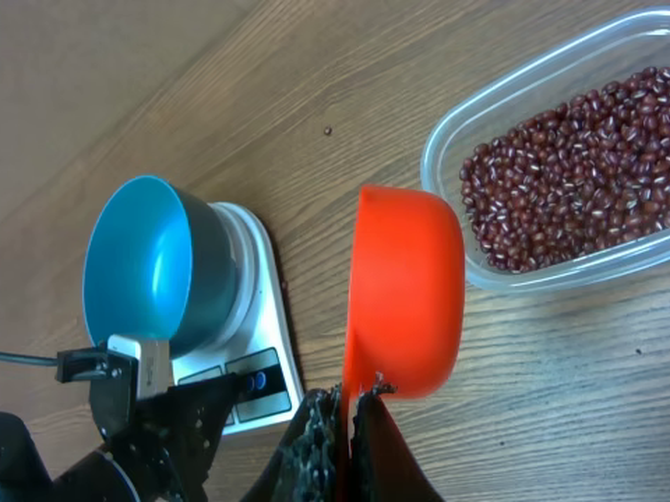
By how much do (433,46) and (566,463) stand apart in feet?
1.03

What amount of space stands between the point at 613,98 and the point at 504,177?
7.1 centimetres

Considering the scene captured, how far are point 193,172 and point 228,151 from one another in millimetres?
60

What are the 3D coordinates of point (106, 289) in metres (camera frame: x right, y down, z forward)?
(-0.219, 0.037, 0.446)

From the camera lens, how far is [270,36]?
0.48 meters

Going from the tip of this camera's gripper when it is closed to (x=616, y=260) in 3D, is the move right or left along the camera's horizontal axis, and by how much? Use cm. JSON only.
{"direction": "right", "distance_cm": 12.7}

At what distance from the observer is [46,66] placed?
542 millimetres

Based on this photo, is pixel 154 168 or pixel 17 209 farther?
pixel 17 209

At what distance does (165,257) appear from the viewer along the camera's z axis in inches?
18.23

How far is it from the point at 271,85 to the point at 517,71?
29.1 cm

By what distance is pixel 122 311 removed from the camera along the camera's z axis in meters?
0.45

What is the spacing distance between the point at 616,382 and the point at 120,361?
1.028 feet

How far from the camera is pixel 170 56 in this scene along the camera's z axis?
1.826 ft

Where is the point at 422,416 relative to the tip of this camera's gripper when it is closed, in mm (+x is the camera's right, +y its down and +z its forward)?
(60, 86, 233)

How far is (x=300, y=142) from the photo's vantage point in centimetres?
43.5

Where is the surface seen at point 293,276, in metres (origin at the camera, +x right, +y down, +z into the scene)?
(-0.037, 0.024, 0.418)

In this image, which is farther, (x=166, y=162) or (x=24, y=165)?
(x=24, y=165)

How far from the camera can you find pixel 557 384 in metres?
0.28

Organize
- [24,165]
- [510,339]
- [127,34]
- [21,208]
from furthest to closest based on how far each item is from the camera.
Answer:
[21,208] > [24,165] > [127,34] > [510,339]

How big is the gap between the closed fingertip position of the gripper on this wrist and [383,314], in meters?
0.02

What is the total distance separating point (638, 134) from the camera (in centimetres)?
23.2

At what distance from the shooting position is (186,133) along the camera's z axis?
0.55 meters

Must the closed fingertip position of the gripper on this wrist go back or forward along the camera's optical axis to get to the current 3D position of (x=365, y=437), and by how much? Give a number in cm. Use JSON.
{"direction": "back", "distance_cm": 2.3}

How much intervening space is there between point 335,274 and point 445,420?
14.6cm

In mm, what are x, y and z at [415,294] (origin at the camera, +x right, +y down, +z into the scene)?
(18, 10, 102)

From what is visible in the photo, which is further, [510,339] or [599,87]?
[510,339]

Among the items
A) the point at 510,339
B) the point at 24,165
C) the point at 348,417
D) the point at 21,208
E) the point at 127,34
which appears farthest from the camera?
the point at 21,208
